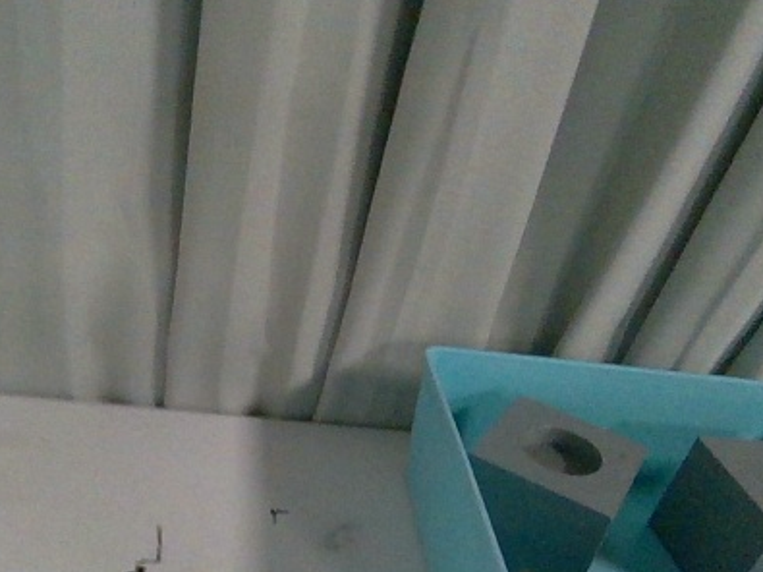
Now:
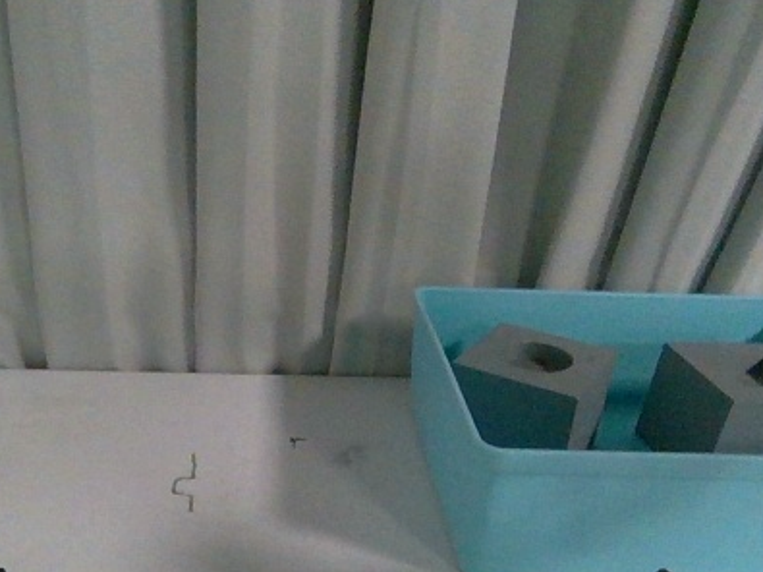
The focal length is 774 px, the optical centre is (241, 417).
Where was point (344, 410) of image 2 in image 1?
[331, 472]
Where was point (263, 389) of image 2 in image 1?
[241, 438]
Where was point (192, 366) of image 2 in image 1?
[160, 400]
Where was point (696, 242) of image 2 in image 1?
[737, 318]
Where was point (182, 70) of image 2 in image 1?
[178, 69]
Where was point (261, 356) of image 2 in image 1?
[240, 395]
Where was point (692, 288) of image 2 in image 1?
[721, 363]
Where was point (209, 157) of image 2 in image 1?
[203, 178]
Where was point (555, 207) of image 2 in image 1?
[591, 266]
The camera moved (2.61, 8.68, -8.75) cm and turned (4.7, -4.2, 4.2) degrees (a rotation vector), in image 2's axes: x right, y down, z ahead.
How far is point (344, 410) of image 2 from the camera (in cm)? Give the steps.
Match in image 1: (331, 472)
Lens distortion: small
Corrected for the turn = (331, 472) rotated by (-4.7, 4.2, -4.2) degrees = (396, 528)
Disparity in y = 528 - 410 = 118 px
Pixels from centre = 528 - 417 = 111 px
Depth = (focal length × move down - pixels from centre × move ahead) / disparity = (774 × 8.68 - 111 × (-8.75)) / 118 = (6718.32 - (-971.25)) / 118 = 7689.57 / 118 = 65.2 cm
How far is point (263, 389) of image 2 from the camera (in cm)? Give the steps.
Match in image 1: (241, 438)
Lens distortion: small
Corrected for the turn = (241, 438) rotated by (-4.7, 4.2, -4.2) degrees = (302, 500)
Disparity in y = 500 - 389 = 111 px
Pixels from centre = 500 - 417 = 83 px
Depth = (focal length × move down - pixels from centre × move ahead) / disparity = (774 × 8.68 - 83 × (-8.75)) / 111 = (6718.32 - (-726.25)) / 111 = 7444.57 / 111 = 67.1 cm
